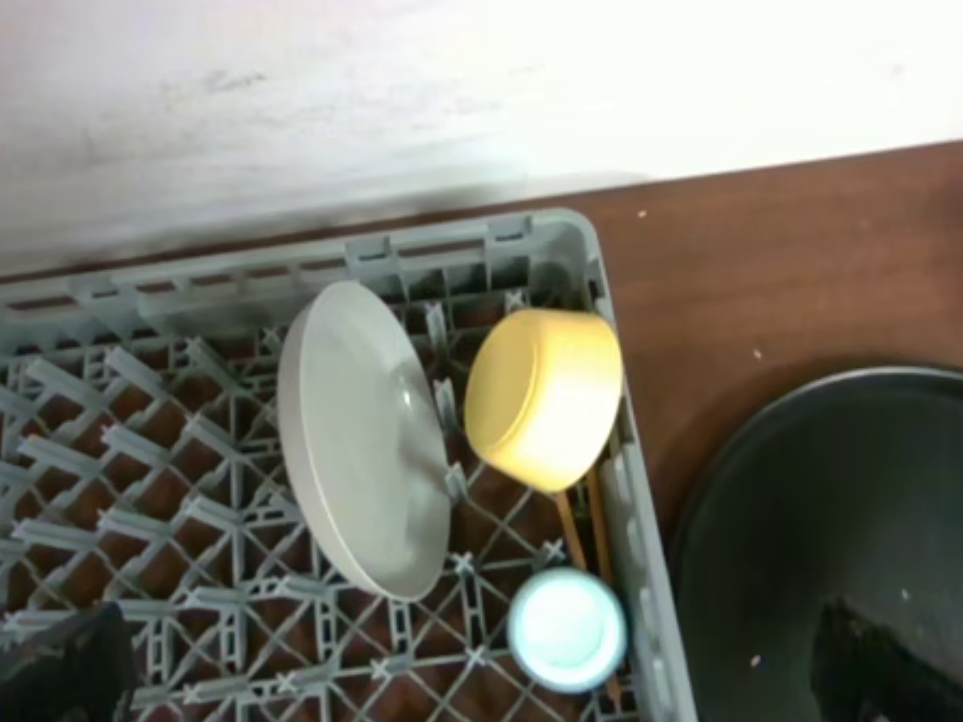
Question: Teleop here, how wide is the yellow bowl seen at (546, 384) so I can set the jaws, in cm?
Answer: 9.2

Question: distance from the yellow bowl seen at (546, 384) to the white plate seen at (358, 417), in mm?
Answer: 118

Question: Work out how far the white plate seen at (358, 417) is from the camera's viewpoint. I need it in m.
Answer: 0.429

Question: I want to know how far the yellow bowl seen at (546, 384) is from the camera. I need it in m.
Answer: 0.395

